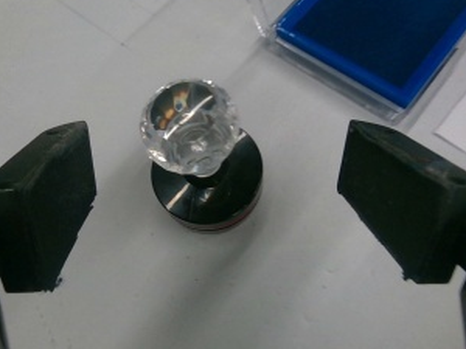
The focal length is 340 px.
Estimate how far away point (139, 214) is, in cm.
17.8
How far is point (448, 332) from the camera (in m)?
0.144
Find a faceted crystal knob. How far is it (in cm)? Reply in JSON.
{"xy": [190, 126], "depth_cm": 11.2}
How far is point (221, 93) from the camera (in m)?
0.114
